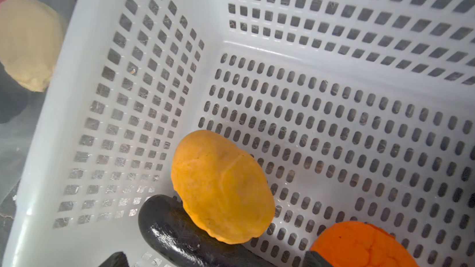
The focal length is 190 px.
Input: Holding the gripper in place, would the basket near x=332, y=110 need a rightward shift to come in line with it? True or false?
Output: False.
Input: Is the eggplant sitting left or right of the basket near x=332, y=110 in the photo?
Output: Left.
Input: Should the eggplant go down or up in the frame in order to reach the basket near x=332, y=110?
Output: Up.
